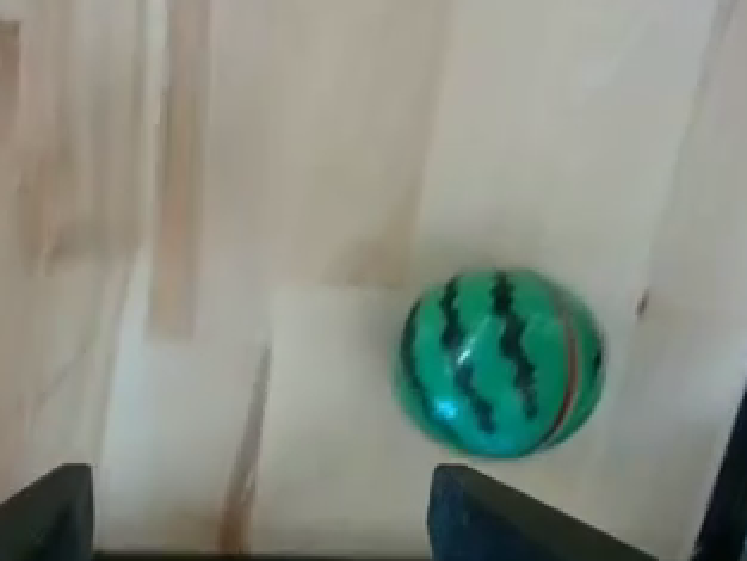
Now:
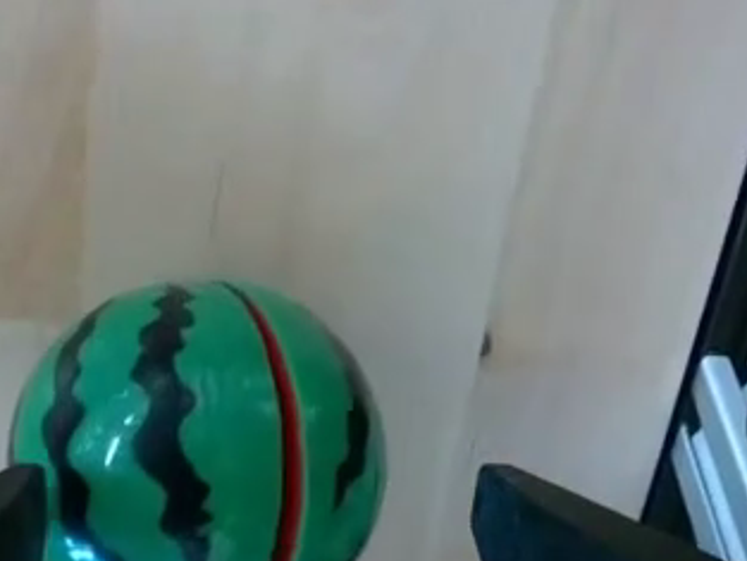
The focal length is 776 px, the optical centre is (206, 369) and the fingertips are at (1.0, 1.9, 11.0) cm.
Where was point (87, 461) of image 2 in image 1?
[471, 357]
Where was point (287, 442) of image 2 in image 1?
[571, 346]
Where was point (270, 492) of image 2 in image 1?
[564, 370]
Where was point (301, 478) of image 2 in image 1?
[578, 364]
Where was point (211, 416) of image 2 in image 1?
[534, 333]
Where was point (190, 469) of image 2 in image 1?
[526, 358]
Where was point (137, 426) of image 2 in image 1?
[500, 336]
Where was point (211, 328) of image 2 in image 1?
[525, 291]
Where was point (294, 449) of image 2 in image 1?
[574, 350]
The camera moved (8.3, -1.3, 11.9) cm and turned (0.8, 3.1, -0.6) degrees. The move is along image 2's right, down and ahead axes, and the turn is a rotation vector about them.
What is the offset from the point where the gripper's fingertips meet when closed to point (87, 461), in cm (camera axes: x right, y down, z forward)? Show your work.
In image 1: (471, 357)
Lens distortion: small
With the camera's turn undone = (471, 357) rotated by (-0.8, -3.1, 0.6) degrees = (425, 370)
Shift in x = 425 - 87 = 338 px
Pixels from centre = 425 - 206 = 219 px
Depth = (focal length · move right - pixels from centre · move ahead) / shift = (776 · 8.3 - 219 · 11.9) / 338 = (6440.8 - 2606.1) / 338 = 3834.7 / 338 = 11.3 cm
Right of the camera = (x - centre x) · depth / focal length = (87 - 206) · 11.3 / 776 = -1.7 cm
Down from the camera = (y - centre y) · depth / focal length = (461 - 369) · 11.3 / 776 = 1.3 cm
Offset = (right, down, depth) - fingertips = (-1.7, 1.3, 11.3) - (1.0, 1.9, 11.0) = (-2.7, -0.6, 0.3) cm
Would closing now pinch that exact spot? maybe
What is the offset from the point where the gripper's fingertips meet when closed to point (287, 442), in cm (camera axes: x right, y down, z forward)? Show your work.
In image 1: (571, 346)
Lens distortion: small
With the camera's turn undone = (571, 346) rotated by (-0.8, -3.1, 0.6) degrees = (521, 361)
Shift in x = 521 - 287 = 234 px
Pixels from centre = 521 - 206 = 315 px
Depth = (focal length · move right - pixels from centre · move ahead) / shift = (776 · 8.3 - 315 · 11.9) / 234 = (6440.8 - 3748.5) / 234 = 2692.3 / 234 = 11.5 cm
Right of the camera = (x - centre x) · depth / focal length = (287 - 206) · 11.5 / 776 = 1.2 cm
Down from the camera = (y - centre y) · depth / focal length = (442 - 369) · 11.5 / 776 = 1.1 cm
Offset = (right, down, depth) - fingertips = (1.2, 1.1, 11.5) - (1.0, 1.9, 11.0) = (0.2, -0.8, 0.5) cm
Would closing now pinch that exact spot? maybe
